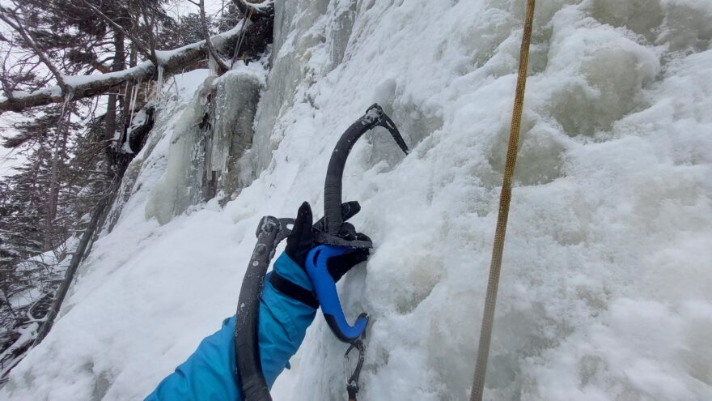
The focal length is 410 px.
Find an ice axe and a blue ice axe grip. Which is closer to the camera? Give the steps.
Ice axe: at (336, 223), depth ≈ 81.4 cm
Blue ice axe grip: at (332, 294), depth ≈ 74.0 cm
Compare the depths: 74.0 < 81.4
Closer to the camera: blue ice axe grip
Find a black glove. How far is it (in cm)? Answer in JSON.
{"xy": [307, 240], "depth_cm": 77.8}
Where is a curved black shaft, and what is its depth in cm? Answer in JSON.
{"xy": [341, 157], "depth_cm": 88.8}
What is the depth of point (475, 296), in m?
0.616
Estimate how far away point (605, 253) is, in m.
0.552
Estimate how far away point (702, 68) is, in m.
0.569
